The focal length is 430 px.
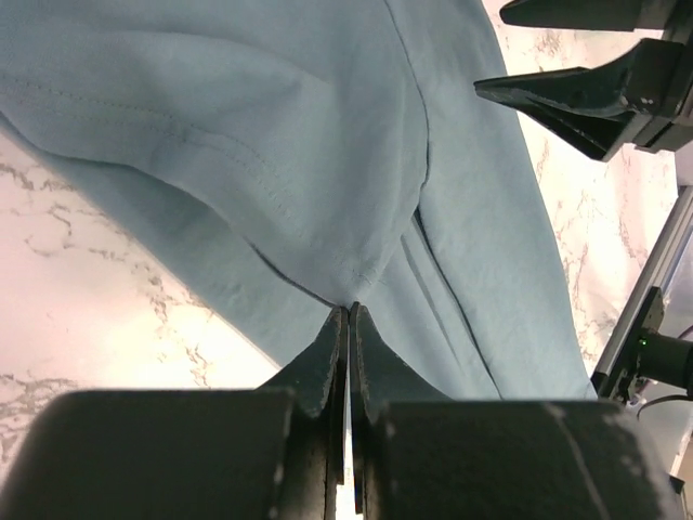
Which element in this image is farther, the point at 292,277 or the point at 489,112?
the point at 489,112

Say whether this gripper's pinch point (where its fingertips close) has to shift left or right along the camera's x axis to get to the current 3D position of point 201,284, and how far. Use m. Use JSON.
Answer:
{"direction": "left", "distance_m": 0.065}

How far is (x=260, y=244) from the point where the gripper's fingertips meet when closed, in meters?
0.068

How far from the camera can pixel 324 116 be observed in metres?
0.209

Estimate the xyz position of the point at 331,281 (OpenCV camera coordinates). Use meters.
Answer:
(-0.010, 0.010, 0.211)

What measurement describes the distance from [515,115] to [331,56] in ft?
0.528

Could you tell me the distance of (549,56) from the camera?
0.348 meters

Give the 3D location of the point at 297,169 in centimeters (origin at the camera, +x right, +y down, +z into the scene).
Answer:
(-2.6, -4.3, 20.0)

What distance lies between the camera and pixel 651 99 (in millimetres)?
137

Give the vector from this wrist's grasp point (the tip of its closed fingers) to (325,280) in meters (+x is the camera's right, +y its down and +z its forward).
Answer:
(-0.012, -0.009, 0.062)

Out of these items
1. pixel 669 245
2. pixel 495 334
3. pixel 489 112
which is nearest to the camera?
pixel 489 112

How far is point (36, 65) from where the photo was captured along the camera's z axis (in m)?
0.135

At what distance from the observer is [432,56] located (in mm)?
251

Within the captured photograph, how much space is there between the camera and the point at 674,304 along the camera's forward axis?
69.4 centimetres

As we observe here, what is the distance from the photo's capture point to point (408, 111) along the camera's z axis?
0.243 meters

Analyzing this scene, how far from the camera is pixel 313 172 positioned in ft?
0.679

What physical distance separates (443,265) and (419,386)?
21.1 centimetres

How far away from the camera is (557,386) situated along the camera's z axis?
0.427 metres

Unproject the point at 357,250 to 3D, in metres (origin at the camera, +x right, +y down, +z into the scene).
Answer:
(0.003, -0.006, 0.220)

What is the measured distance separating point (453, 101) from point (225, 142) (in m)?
0.158

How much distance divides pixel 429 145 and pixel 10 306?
8.78 inches

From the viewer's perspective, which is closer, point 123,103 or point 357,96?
point 123,103

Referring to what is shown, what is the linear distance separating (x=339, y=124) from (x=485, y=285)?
17.3 cm

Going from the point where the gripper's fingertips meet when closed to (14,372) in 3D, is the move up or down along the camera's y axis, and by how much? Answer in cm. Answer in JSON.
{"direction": "down", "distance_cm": 2.1}

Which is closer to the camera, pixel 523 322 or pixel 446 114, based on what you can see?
pixel 446 114

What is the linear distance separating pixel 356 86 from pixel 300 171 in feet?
0.189

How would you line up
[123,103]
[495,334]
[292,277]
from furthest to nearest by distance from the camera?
1. [495,334]
2. [292,277]
3. [123,103]
